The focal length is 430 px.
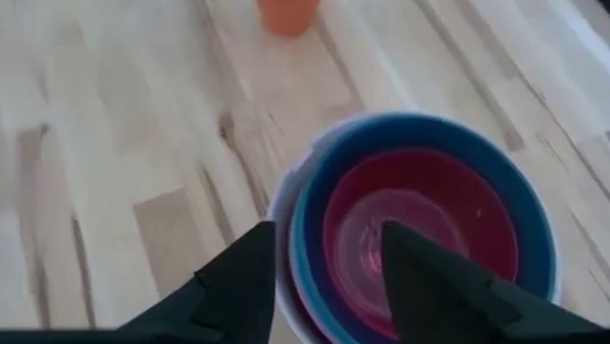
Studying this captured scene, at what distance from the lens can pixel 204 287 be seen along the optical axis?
0.225ft

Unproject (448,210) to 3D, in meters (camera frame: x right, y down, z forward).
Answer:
(0.100, 0.027, 0.302)

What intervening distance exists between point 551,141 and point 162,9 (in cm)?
43.2

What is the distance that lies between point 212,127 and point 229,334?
0.368 m

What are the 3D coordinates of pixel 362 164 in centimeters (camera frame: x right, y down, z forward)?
(3.9, -0.5, 29.2)

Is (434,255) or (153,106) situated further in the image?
(153,106)

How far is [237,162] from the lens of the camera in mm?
396

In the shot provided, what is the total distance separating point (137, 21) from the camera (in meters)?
0.466

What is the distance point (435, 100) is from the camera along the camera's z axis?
436 mm

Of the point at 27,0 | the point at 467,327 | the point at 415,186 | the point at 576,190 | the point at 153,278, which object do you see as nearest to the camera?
the point at 467,327

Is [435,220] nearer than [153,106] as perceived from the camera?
Yes

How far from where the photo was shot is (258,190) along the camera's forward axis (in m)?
0.385

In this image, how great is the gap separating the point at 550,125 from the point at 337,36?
0.234 meters

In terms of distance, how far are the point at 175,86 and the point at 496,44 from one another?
1.132ft

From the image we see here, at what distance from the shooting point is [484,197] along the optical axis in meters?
0.290

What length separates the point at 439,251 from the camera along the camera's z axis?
3.45 inches

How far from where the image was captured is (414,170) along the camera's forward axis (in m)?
0.298

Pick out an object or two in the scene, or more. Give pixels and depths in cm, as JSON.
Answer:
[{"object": "magenta bowl", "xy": [452, 202], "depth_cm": 30.0}]
